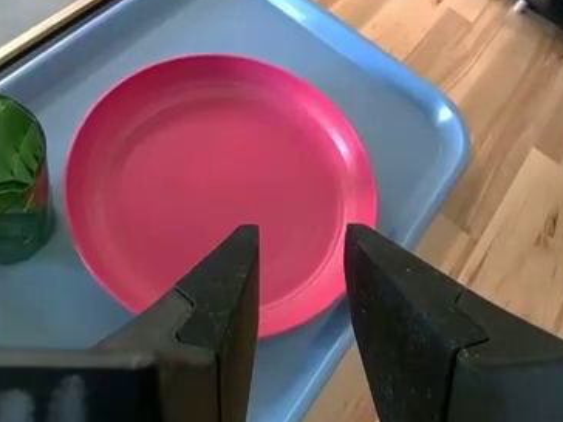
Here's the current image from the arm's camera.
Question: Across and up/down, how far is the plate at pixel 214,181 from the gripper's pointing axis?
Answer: left by 0.052 m, down by 0.107 m

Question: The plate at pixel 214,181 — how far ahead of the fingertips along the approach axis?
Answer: around 0.302 m

